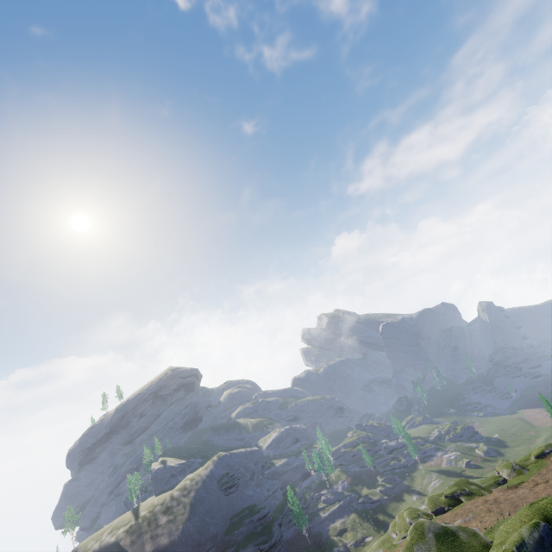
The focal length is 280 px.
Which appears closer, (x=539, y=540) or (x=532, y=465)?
(x=539, y=540)

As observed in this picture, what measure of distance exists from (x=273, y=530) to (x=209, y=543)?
18297 millimetres

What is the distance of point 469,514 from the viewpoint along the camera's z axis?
41.7 meters

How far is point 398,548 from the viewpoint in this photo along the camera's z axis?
4131cm

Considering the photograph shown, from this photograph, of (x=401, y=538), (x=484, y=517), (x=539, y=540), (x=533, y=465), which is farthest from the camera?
(x=533, y=465)

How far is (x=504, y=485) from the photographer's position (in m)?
47.6

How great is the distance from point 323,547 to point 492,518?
6132 cm

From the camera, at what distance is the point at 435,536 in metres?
29.9

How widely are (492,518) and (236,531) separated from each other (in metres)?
70.4

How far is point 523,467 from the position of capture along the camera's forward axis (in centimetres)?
5059

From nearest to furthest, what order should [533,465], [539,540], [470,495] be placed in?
1. [539,540]
2. [470,495]
3. [533,465]

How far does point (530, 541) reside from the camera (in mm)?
23922

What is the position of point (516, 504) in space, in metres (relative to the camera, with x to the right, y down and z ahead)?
(35.44, 33.66, 40.72)

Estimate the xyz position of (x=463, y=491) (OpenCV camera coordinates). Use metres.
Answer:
(31.88, 36.57, 46.91)

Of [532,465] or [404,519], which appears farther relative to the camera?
[532,465]

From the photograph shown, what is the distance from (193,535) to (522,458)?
8354 cm

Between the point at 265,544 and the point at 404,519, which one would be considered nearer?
the point at 404,519

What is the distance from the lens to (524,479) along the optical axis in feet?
154

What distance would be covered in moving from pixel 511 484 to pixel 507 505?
335 inches

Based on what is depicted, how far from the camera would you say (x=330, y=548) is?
3017 inches

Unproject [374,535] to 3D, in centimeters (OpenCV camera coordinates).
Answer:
(2782, 7301, 7775)

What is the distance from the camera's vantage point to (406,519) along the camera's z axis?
1832 inches

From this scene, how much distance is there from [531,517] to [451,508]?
2552 centimetres
